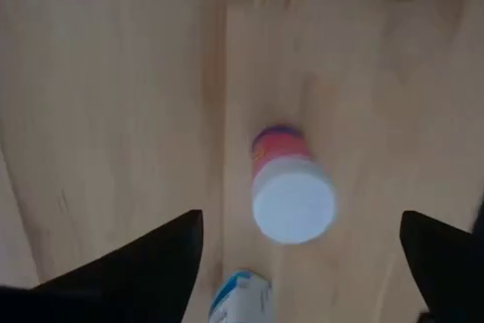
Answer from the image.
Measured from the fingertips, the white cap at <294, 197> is 3.6cm away.
